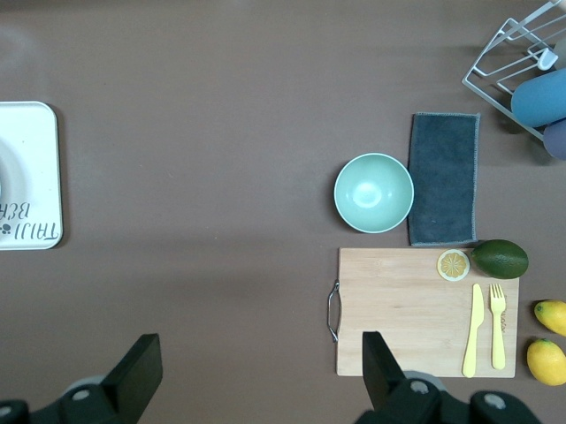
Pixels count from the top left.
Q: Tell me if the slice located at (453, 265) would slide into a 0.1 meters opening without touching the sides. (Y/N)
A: Y
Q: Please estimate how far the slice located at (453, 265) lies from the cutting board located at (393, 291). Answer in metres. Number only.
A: 0.116
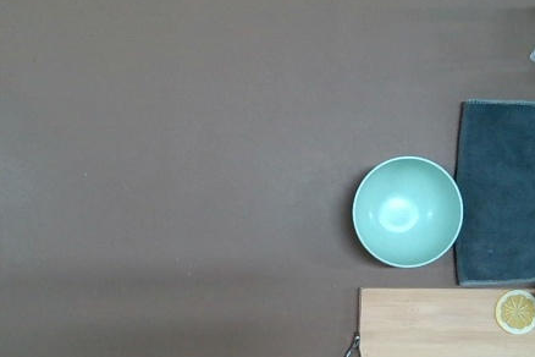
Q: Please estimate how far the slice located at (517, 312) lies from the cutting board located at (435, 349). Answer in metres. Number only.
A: 0.116
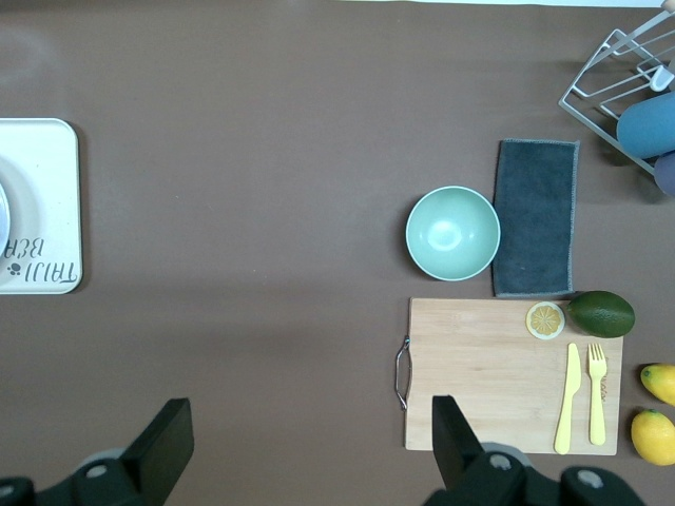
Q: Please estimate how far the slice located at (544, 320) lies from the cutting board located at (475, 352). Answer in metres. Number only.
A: 0.115
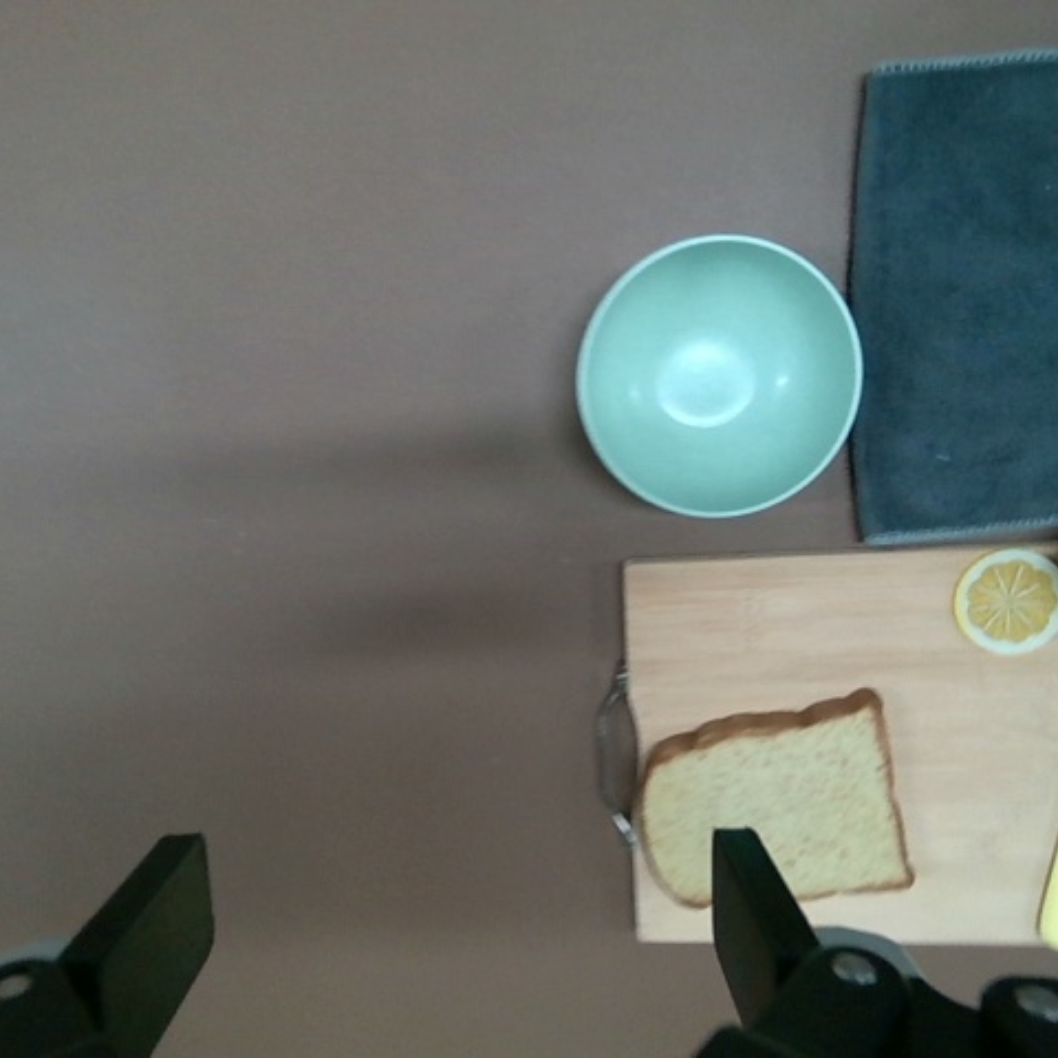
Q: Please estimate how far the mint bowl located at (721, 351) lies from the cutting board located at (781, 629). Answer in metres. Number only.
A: 0.155
